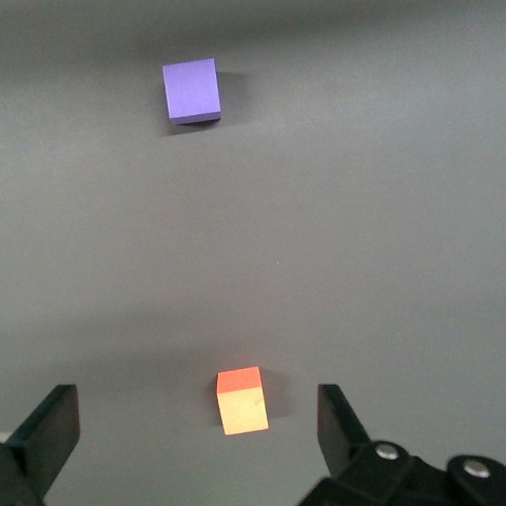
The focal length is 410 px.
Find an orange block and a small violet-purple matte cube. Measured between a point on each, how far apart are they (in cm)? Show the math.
Orange block: pixel (238, 387), depth ≈ 54.7 cm
Small violet-purple matte cube: pixel (191, 86), depth ≈ 47.4 cm
Gap in the image plane ≈ 37.8 cm
Depth gap = 54.7 - 47.4 = 7.3 cm
Total distance = sqrt(gap in the image plane^2 + depth gap^2) = sqrt(37.8^2 + 7.3^2) = 38.5 cm
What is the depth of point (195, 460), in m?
0.624
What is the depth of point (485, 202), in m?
0.540
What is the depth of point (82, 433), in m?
0.621
